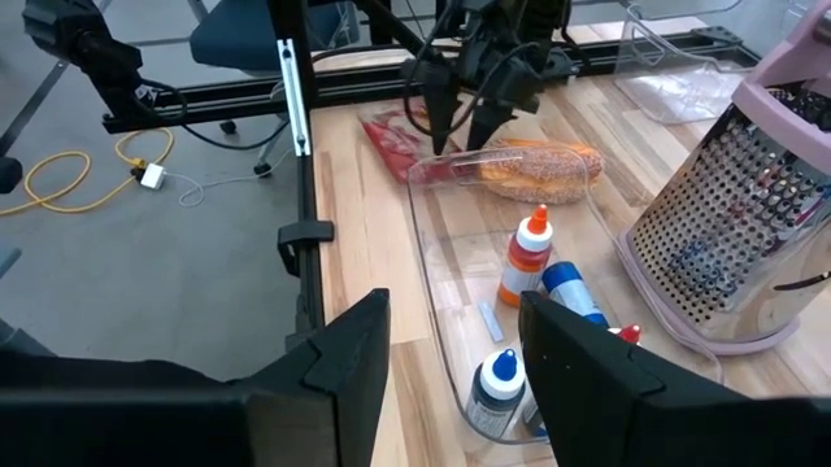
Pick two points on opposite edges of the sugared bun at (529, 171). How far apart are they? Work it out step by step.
Actual size ≈ 13.5 cm
Edges: (480, 170), (599, 174)
Size in pixels = √((599 − 480)² + (174 − 170)²) = 119 px
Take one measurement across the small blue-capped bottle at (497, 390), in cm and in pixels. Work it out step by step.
Actual size ≈ 3.2 cm
Edges: (473, 378), (519, 401)
Size in pixels = √((519 − 473)² + (401 − 378)²) = 51 px
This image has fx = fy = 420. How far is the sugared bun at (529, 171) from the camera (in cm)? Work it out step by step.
Distance from the camera = focal length × actual size ÷ size in pixels = 420 × 13.5 ÷ 119 = 47.6 cm
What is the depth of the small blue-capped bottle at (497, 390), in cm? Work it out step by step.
Distance from the camera = focal length × actual size ÷ size in pixels = 420 × 3.2 ÷ 51 = 26.4 cm
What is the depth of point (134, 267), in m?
1.54
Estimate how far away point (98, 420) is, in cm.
3.5
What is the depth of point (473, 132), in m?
0.53
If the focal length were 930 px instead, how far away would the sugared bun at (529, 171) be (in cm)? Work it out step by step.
Distance from the camera = focal length × actual size ÷ size in pixels = 930 × 13.5 ÷ 119 = 105.5 cm
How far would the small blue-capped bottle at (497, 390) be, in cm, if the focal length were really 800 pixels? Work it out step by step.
Distance from the camera = focal length × actual size ÷ size in pixels = 800 × 3.2 ÷ 51 = 50.2 cm
